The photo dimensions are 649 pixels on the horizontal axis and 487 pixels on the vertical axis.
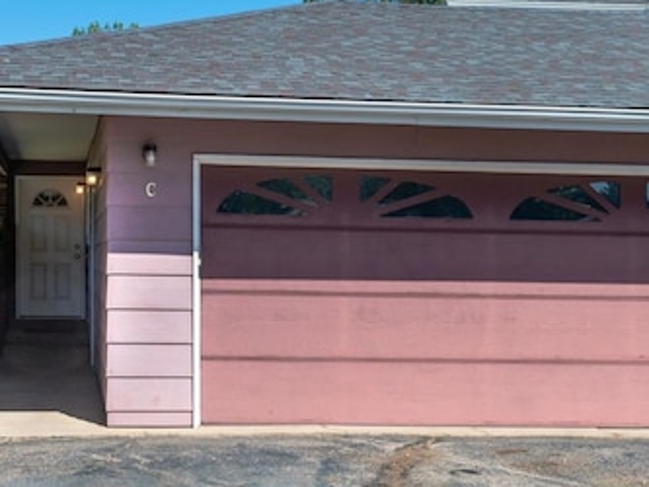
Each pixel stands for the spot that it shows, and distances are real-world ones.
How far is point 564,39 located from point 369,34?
6.74ft

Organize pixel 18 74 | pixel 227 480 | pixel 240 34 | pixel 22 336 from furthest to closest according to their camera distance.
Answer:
pixel 22 336, pixel 240 34, pixel 18 74, pixel 227 480

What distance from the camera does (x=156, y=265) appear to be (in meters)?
8.21

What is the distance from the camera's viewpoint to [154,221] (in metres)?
8.21

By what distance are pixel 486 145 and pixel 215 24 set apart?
3060 millimetres

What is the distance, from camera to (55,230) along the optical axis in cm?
1491

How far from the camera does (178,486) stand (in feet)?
19.9

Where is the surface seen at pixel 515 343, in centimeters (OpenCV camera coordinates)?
(169, 90, 887)

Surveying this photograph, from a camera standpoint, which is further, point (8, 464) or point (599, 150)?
point (599, 150)

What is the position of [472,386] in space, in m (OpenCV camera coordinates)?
(1.31, 1.28, 8.80)

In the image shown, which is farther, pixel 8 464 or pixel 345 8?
pixel 345 8

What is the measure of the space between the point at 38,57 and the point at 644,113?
16.4ft

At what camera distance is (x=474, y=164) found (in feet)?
28.7

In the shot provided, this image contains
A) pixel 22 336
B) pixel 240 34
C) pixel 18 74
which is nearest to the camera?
pixel 18 74

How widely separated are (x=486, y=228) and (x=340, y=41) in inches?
92.8

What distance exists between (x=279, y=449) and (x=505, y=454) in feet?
5.62

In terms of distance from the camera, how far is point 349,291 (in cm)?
861

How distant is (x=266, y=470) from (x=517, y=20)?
6691 millimetres

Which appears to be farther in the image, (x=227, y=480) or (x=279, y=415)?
(x=279, y=415)

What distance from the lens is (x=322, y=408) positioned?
28.0 feet

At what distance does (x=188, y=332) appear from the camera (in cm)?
826

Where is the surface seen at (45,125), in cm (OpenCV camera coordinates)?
(-293, -124, 1024)

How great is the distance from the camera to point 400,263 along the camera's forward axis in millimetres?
8692
